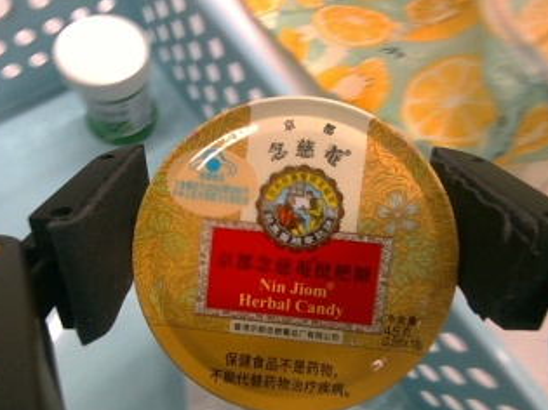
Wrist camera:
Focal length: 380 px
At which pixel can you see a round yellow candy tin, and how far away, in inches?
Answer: (294,257), 2.9 inches
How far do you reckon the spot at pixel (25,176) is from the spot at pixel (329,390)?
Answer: 7.7 inches
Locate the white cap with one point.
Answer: (105,75)
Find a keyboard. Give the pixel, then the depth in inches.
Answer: can't see any keyboard
